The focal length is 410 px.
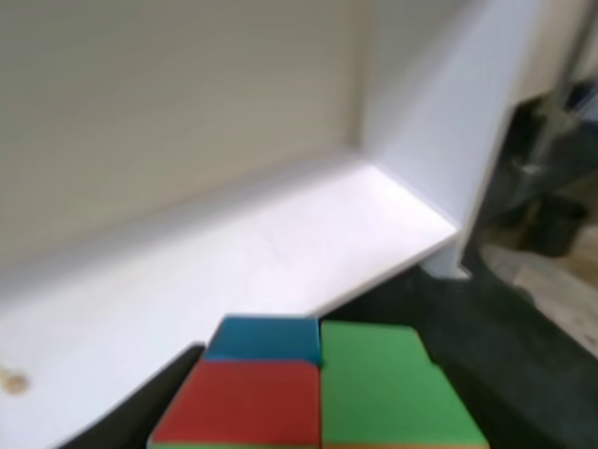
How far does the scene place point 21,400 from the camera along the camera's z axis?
0.339m

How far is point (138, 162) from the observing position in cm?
48.3

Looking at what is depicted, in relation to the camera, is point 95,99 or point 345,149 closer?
point 95,99

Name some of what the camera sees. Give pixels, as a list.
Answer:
- multicoloured toy block (314, 398)

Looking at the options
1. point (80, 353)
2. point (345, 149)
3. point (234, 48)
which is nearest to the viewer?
point (80, 353)

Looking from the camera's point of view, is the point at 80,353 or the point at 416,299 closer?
the point at 80,353

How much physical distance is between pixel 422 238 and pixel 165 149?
0.321m

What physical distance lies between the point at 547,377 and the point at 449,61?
352 millimetres

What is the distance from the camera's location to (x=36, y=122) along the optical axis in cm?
40.2

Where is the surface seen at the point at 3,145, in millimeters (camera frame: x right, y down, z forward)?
(-276, -74, 397)

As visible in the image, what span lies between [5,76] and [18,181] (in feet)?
0.343

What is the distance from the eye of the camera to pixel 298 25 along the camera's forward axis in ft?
1.624

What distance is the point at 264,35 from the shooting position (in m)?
0.479

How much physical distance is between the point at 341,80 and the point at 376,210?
0.208 metres

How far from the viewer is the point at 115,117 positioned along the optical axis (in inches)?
17.32

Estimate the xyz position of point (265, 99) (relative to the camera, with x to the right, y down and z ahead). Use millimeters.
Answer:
(-42, -162, 530)

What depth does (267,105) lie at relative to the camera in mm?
537

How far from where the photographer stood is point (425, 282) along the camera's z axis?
0.497 m
